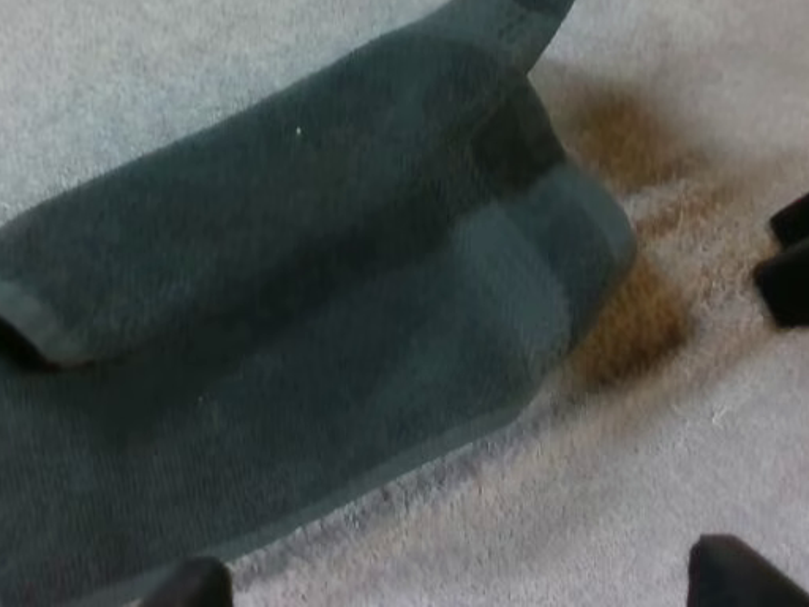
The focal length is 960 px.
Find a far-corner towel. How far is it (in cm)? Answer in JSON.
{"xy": [226, 337], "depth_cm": 36.9}
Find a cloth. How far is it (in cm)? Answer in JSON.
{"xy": [92, 2], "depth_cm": 42.5}
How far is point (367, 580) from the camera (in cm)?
34.9
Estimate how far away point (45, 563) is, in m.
0.318
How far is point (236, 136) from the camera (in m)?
0.393
